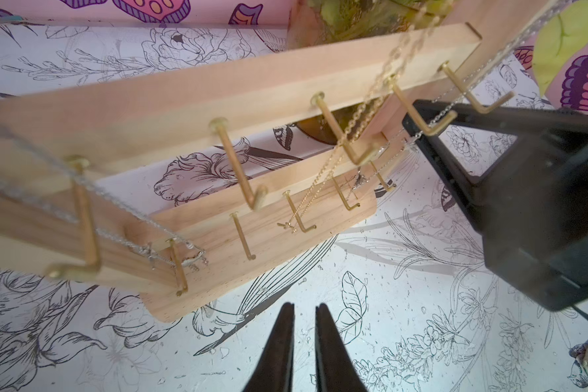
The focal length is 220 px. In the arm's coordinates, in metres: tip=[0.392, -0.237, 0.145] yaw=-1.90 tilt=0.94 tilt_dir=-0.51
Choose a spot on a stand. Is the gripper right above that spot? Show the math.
Stand: pixel (206, 88)
Where the gripper would land: (307, 315)
Gap right in the image ≈ -0.043 m
Gap up in the image ≈ 0.060 m
Image right, in the arm's axes = (cos(yaw), sin(yaw)) = (cos(-1.90), sin(-1.90)) = (-0.323, -0.946)
Image up, in the arm's axes = (-sin(yaw), cos(yaw)) = (0.946, -0.323)
Move = gap right · image right + gap up · image up = -0.043 · (-0.323, -0.946) + 0.060 · (0.946, -0.323) = (0.071, 0.021) m
Goal = tip + move = (0.392, -0.237) + (0.071, 0.021) = (0.463, -0.216) m
Length of the move = √(0.071² + 0.021²) = 0.074 m
Lined up (within 0.02 m)? 0.074 ≥ 0.02, so no
